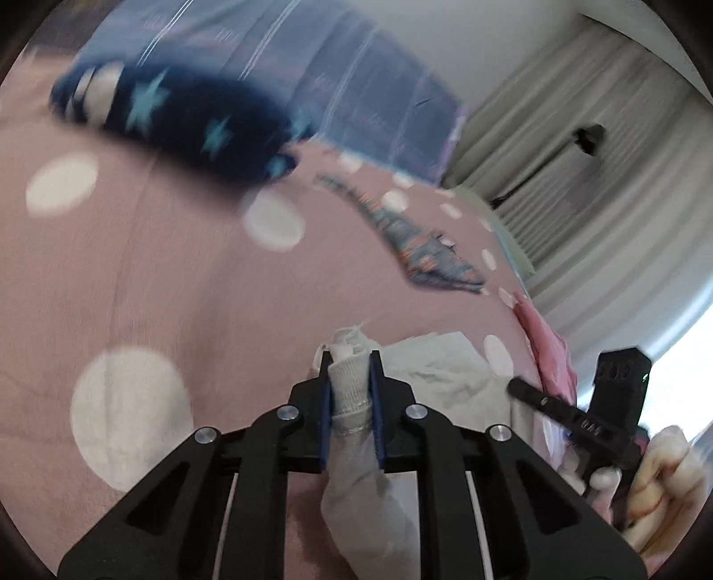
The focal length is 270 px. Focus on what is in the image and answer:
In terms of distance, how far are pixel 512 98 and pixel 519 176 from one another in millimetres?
519

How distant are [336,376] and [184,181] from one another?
197 mm

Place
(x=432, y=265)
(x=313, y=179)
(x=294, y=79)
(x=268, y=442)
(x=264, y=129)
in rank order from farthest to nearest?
(x=294, y=79) > (x=313, y=179) > (x=432, y=265) > (x=264, y=129) > (x=268, y=442)

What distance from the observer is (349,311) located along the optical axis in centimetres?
22.8

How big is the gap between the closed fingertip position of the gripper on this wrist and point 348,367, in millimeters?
18

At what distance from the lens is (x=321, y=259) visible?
0.806 ft

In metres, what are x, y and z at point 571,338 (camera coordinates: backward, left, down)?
(-0.949, -0.993, 0.220)

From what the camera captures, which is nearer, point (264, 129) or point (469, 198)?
point (264, 129)

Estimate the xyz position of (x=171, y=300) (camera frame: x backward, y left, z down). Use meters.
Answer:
(-0.131, 0.104, 0.006)

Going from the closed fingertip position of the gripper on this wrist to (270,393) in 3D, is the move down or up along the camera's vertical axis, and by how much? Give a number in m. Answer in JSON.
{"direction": "down", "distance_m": 0.024}

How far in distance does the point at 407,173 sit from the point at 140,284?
1.067 meters

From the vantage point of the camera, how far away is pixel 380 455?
6.8 centimetres

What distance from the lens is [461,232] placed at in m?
0.738

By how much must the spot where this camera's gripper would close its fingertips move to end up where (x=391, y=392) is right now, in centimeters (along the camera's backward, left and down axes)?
(3.5, -1.4, 0.3)

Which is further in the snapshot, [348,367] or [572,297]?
[572,297]

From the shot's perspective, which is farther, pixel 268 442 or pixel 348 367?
pixel 348 367

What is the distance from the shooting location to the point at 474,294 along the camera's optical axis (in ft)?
1.363

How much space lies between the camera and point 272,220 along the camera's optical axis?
0.233m

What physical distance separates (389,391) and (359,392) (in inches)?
0.62

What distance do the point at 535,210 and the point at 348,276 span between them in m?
1.227

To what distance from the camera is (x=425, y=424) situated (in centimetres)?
7.3

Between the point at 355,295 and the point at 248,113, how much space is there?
178 millimetres

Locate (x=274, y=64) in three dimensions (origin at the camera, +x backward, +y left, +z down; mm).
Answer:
(-563, 227, -643)

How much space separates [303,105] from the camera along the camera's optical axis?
669mm

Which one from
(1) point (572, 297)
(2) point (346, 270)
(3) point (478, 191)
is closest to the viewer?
(2) point (346, 270)

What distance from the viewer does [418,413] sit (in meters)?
0.078

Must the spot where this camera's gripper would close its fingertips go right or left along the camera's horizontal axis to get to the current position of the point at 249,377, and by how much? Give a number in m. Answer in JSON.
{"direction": "left", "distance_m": 0.058}
